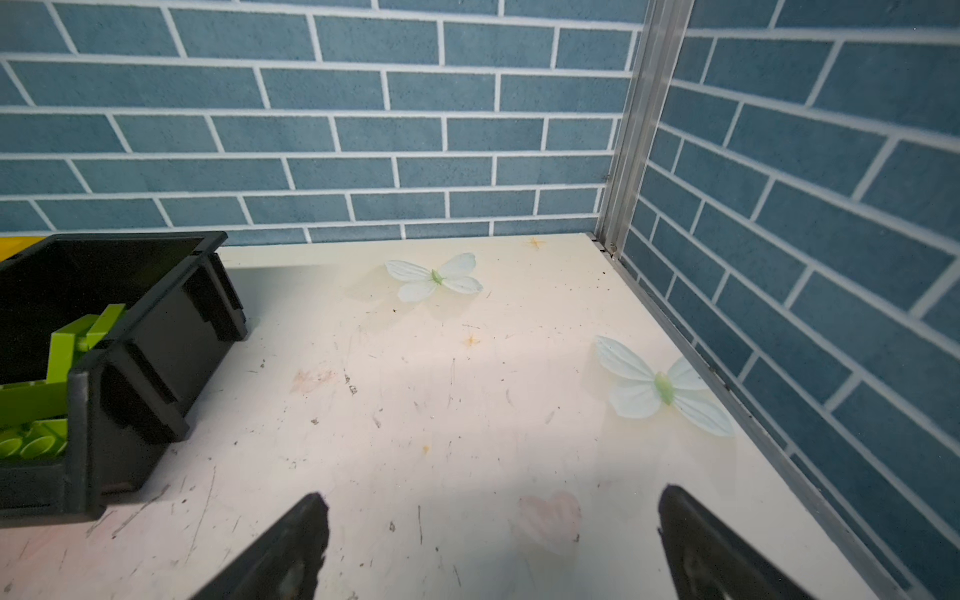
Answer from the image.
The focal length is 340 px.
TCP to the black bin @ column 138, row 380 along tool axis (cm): 9.1
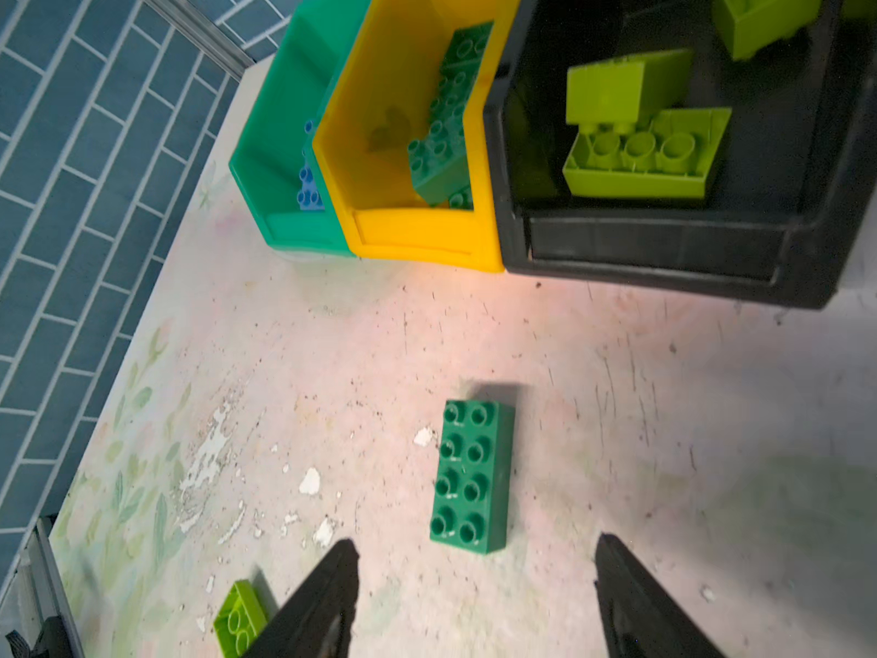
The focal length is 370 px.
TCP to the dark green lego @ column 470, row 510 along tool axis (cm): 5.9
